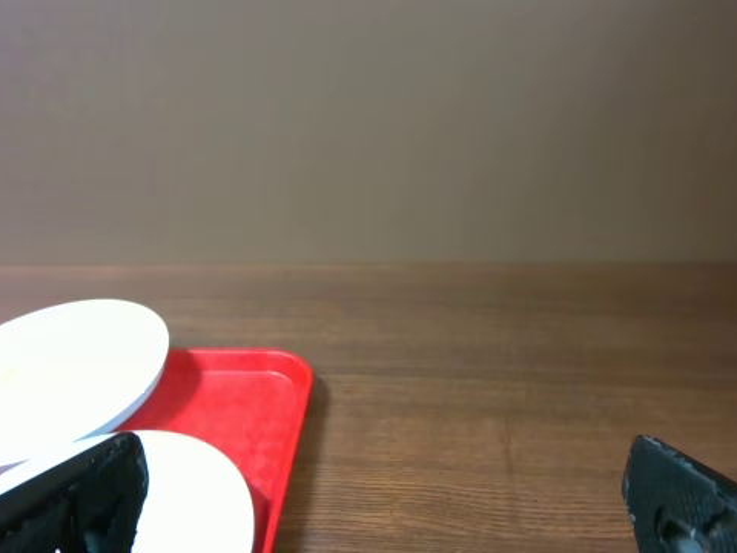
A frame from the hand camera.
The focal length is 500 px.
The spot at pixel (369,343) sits 0.464 m from the camera.
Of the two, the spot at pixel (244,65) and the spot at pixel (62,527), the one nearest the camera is the spot at pixel (62,527).
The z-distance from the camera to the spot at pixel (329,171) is 0.581 m.
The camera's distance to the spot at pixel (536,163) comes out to 0.556 m.
